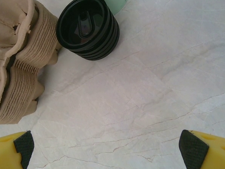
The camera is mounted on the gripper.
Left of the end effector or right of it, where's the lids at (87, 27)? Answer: left
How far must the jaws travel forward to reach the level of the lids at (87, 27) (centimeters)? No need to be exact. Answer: 18 centimeters
